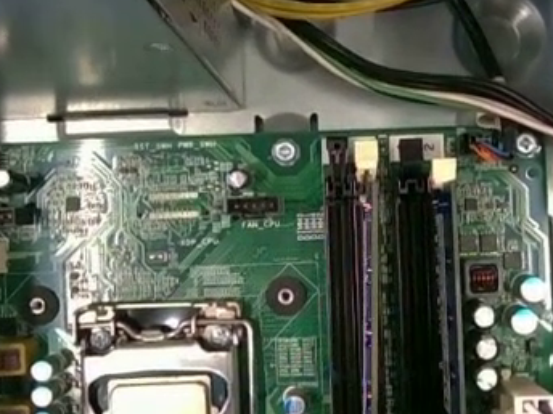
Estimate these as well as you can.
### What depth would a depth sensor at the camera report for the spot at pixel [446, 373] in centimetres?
The camera is 17.3 cm from the spot at pixel [446, 373].

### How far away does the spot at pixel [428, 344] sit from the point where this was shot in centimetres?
17.5 cm, roughly.

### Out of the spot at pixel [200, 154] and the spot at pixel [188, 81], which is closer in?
The closer one is the spot at pixel [188, 81].

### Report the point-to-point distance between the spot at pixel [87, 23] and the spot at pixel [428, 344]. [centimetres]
About 12.0 cm.

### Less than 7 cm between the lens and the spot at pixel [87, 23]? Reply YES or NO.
NO.

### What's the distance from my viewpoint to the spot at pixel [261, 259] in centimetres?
Roughly 19.3 cm from the viewpoint.

